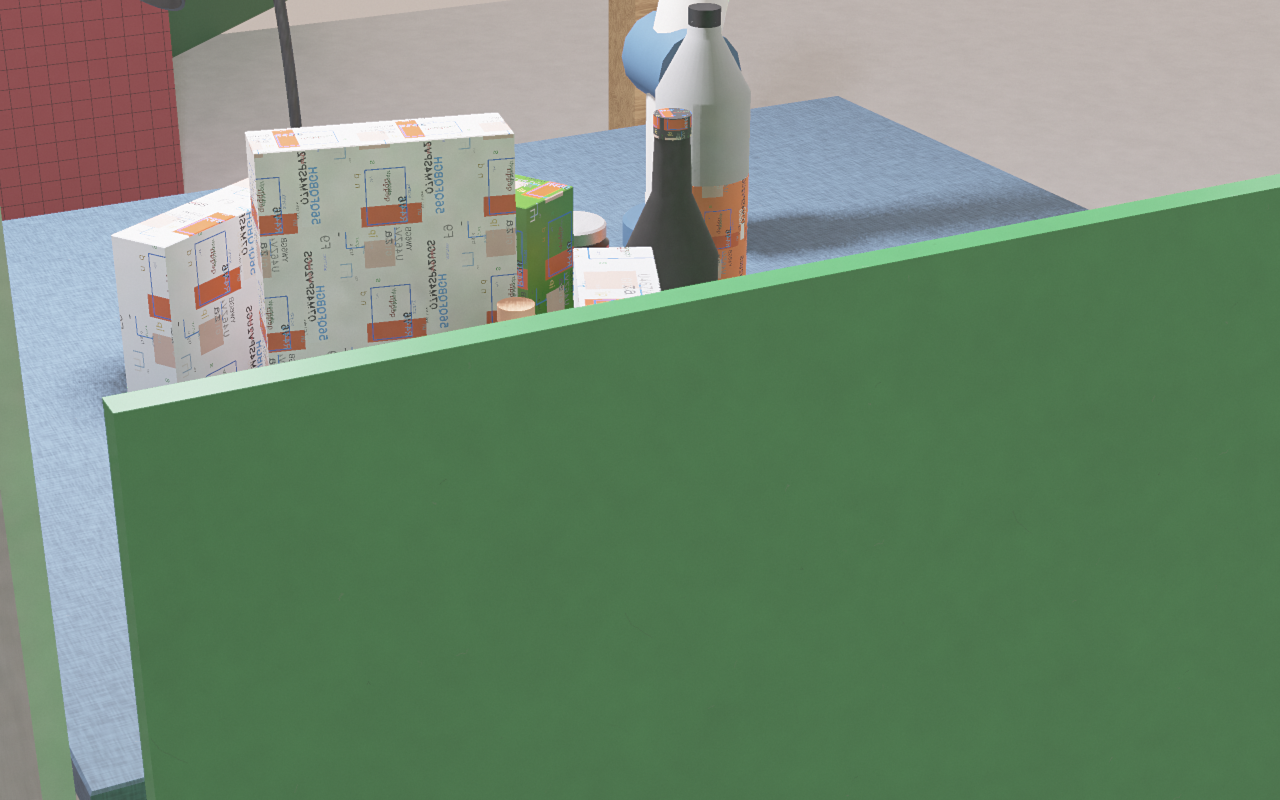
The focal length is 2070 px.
Of the pair point (278, 329) and point (640, 107), the one farther out is point (640, 107).
Of the pair point (495, 304) and point (870, 285), the one farther out is point (495, 304).
Of the pair point (209, 230) and point (935, 257), the one farther out is point (209, 230).
